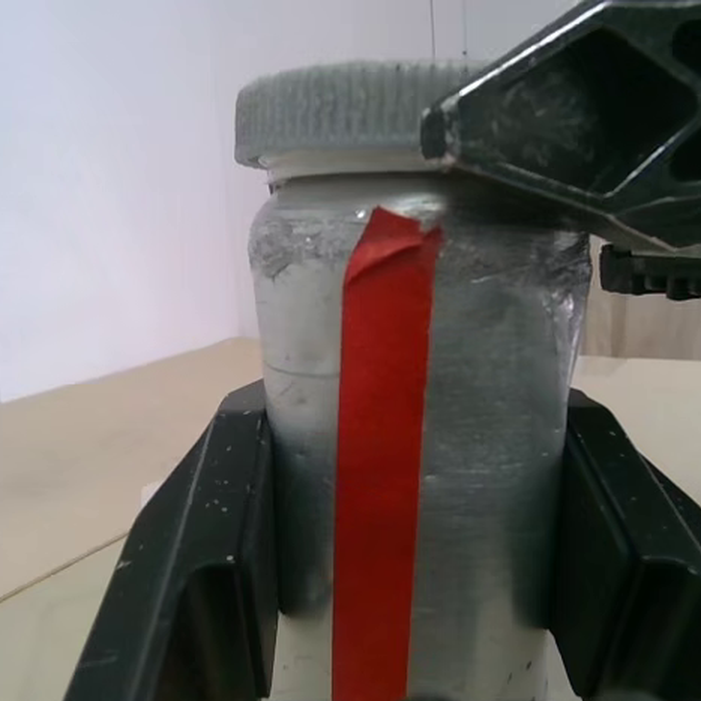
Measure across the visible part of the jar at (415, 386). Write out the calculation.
Real span ≈ 3.6 cm
Endpoints: (267, 396), (569, 376)
Apparent span = √((569 - 267)² + (396 - 376)²) = 303 px
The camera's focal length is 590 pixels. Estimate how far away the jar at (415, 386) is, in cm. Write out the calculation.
Distance from the camera = focal length · real span / apparent span = 590 · 3.6 / 303 = 7.0 cm
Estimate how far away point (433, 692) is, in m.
0.072
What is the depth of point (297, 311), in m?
0.066
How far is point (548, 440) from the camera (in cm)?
6.8
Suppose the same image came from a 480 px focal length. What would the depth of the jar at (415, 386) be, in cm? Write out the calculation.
Distance from the camera = focal length · real span / apparent span = 480 · 3.6 / 303 = 5.7 cm
